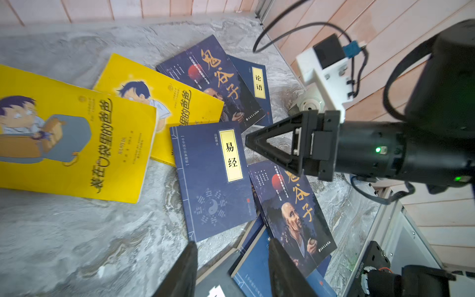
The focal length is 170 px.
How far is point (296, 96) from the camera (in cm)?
50.6
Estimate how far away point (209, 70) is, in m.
0.361
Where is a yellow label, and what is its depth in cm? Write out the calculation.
Position in the image: (231, 155)
Opposite edges: (226, 130), (235, 180)
Apparent span = √((235 - 226)² + (180 - 130)²) = 51 px
Real span ≈ 9.2 cm
Depth = focal length · real span / apparent span = 170 · 9.2 / 51 = 30.7 cm
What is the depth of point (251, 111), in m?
0.373
